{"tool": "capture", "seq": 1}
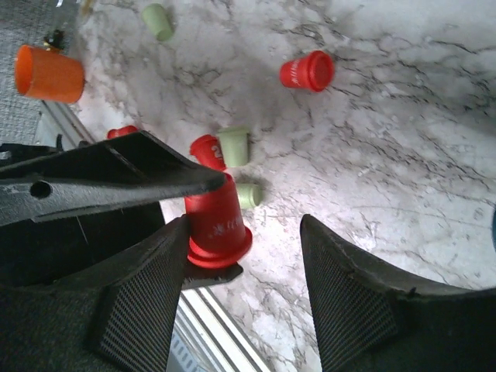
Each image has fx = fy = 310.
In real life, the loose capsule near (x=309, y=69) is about 1.9 inches long.
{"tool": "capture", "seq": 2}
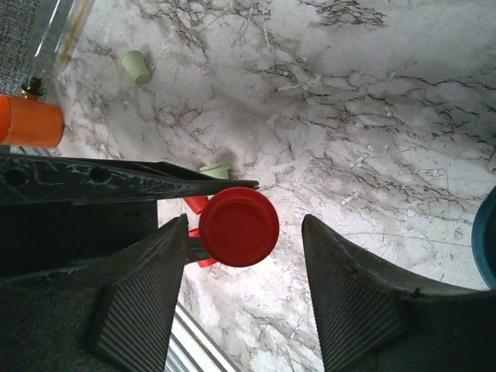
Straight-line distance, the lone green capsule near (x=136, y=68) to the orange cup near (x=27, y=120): 9.4 inches.
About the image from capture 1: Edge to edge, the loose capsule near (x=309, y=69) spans 1.3 inches.
